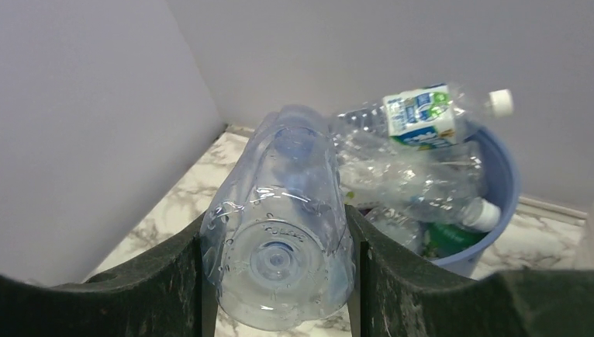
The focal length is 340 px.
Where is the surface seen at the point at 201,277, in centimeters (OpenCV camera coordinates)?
(-3.0, 3.5, 10.6)

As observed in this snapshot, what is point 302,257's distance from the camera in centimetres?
10.8

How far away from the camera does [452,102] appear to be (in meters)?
0.360

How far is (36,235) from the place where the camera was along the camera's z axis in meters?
0.640

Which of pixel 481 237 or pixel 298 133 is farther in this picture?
pixel 481 237

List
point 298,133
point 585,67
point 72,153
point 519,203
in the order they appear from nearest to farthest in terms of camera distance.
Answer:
point 298,133 → point 585,67 → point 519,203 → point 72,153

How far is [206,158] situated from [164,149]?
4.17 inches

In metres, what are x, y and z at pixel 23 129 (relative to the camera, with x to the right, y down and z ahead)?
(-0.478, -0.068, 0.583)

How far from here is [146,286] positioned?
69 mm

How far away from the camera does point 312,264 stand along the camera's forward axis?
4.30 inches

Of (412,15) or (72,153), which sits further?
(72,153)

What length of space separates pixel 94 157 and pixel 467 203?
700 millimetres

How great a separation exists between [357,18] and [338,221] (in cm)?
51.2

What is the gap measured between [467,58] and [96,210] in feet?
2.543

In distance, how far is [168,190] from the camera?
0.885m

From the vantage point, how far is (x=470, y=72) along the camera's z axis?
0.513 m

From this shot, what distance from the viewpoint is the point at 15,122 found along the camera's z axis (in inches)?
22.47
